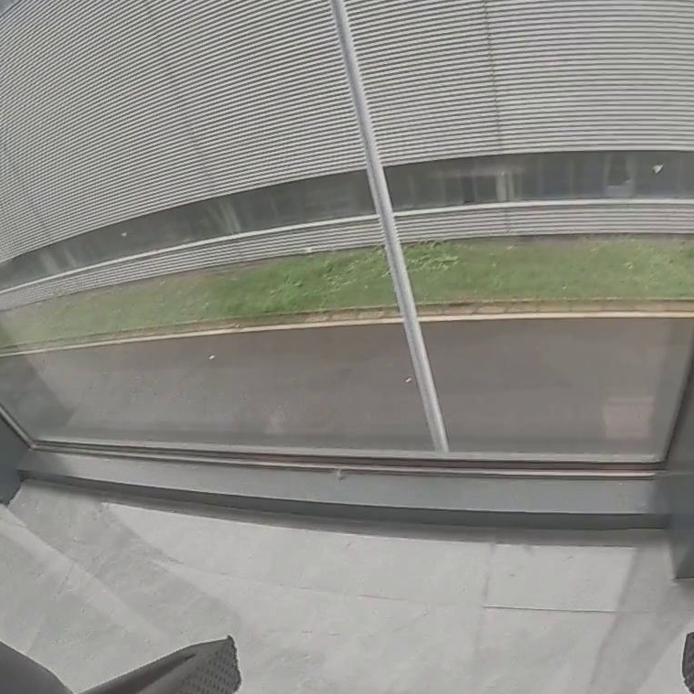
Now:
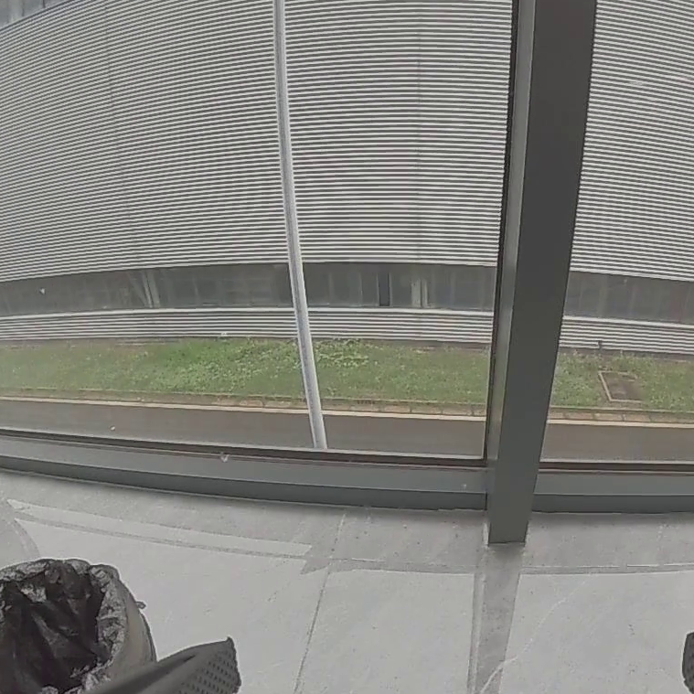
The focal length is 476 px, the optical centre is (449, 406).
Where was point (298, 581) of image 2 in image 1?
[447, 639]
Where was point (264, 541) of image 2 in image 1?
[399, 583]
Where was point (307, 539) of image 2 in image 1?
[451, 579]
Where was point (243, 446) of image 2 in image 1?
[357, 454]
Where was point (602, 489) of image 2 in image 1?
out of view
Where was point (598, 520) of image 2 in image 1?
out of view
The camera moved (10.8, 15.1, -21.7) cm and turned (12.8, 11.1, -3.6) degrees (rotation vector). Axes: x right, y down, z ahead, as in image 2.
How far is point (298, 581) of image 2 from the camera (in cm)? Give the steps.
Match in image 1: (447, 639)
Lens distortion: too large to triangulate
Depth by eye ≈ 71.8 cm
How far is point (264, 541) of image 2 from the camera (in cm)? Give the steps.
Match in image 1: (399, 583)
Lens distortion: too large to triangulate
Depth by eye ≈ 78.3 cm
